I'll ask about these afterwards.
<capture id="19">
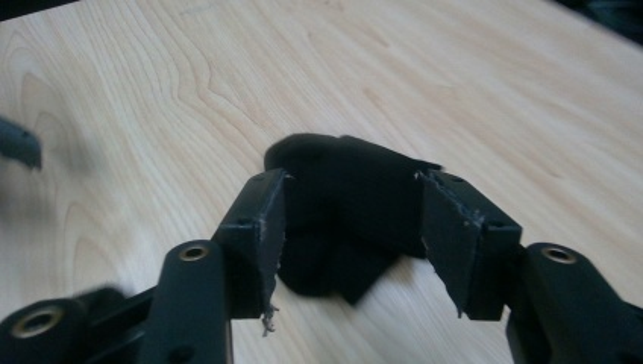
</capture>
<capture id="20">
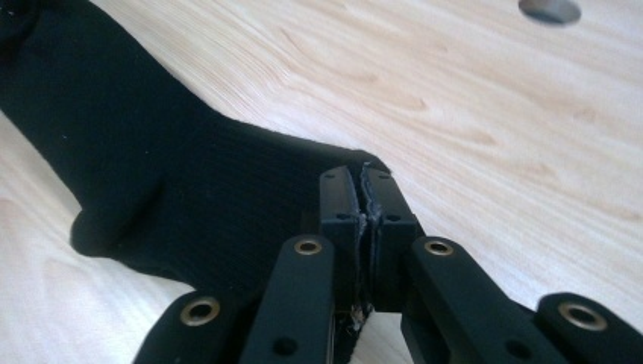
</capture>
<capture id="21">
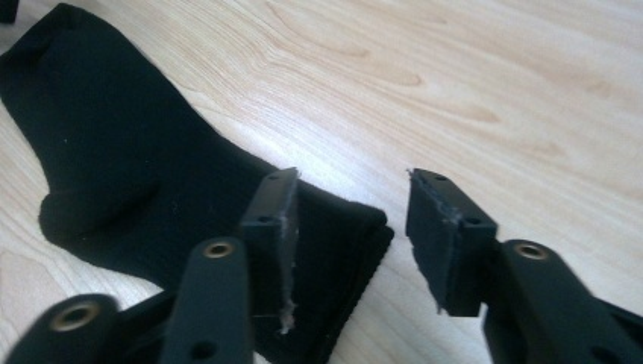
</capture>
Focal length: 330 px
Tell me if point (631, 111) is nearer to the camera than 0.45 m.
yep
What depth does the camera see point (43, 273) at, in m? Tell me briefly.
About 0.155 m.
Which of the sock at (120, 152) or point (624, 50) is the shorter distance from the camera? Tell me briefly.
Should be the sock at (120, 152).
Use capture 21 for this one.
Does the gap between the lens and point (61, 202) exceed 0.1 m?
yep
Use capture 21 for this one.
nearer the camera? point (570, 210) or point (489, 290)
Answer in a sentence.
Point (489, 290) is in front.
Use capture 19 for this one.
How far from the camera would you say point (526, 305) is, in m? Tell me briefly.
Roughly 0.066 m.
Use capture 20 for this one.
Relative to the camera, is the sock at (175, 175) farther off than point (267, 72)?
nope
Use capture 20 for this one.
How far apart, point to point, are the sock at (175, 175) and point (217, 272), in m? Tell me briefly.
0.070 m
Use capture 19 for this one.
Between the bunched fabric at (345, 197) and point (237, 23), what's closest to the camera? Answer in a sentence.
That's the bunched fabric at (345, 197).
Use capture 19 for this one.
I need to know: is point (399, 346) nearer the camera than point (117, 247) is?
yep
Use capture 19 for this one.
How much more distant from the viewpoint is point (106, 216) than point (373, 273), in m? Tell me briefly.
About 0.031 m.
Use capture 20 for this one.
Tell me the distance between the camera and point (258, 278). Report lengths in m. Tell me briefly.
About 0.154 m from the camera.
